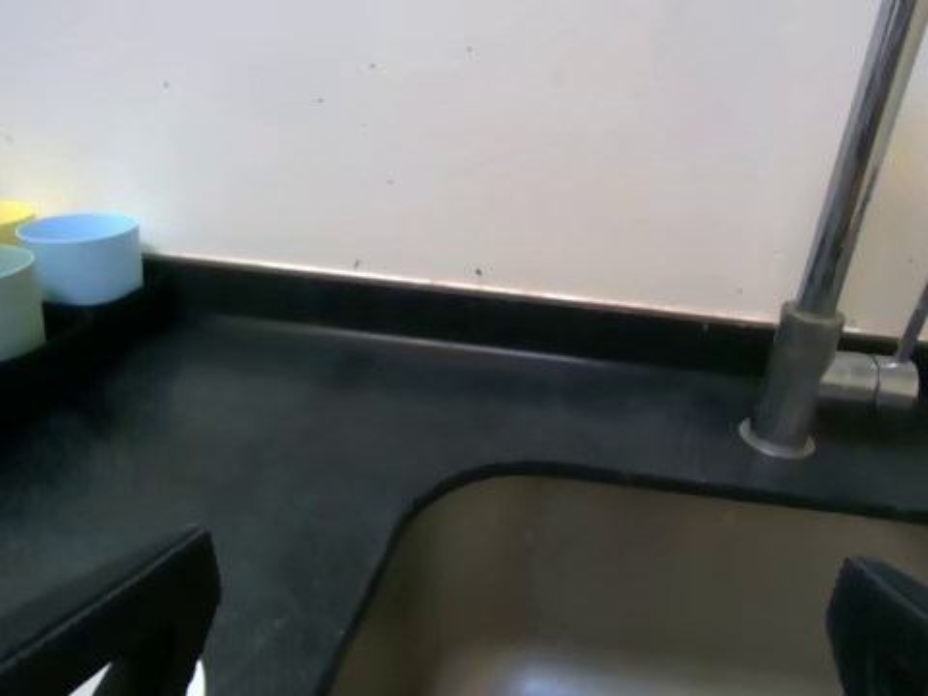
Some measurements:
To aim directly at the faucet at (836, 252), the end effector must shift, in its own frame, down.
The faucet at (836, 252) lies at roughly 357 mm from the camera.
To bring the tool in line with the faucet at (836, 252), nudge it right.
